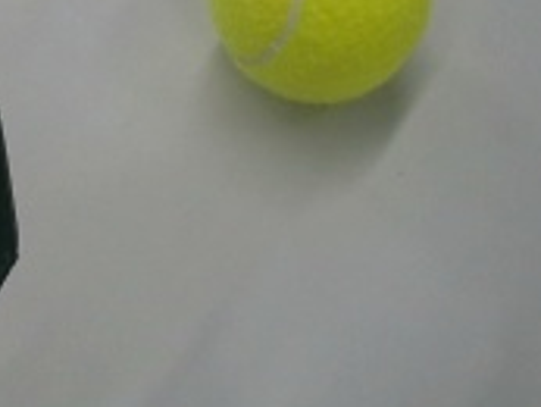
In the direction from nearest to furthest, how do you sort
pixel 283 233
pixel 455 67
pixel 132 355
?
pixel 132 355 → pixel 283 233 → pixel 455 67

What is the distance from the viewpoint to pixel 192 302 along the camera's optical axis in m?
0.20

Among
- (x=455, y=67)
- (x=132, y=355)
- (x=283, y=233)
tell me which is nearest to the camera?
(x=132, y=355)

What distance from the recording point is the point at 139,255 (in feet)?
0.66

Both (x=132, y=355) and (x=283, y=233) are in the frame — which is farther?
(x=283, y=233)

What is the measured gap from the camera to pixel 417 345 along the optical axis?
19.7cm

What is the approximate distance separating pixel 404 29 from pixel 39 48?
0.403ft

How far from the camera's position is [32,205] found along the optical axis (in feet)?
0.67

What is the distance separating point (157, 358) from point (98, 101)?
0.286ft

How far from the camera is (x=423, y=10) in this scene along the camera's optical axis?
193 millimetres

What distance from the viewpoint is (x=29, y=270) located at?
195mm

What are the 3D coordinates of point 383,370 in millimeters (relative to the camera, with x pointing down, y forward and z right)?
(47, 193, 32)

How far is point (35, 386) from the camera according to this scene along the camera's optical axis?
7.14 inches

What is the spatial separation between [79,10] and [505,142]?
15.4 centimetres

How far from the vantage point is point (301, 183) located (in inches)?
8.48

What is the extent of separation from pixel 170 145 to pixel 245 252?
4.3 cm

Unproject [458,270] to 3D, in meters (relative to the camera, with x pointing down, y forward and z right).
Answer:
(0.020, 0.208, 0.057)

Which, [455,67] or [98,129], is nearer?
[98,129]

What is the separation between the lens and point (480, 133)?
0.23 metres

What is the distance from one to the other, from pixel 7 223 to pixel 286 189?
0.13m

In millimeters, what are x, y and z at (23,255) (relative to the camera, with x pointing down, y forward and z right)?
(15, 197, -73)

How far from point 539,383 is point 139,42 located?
16.7 centimetres
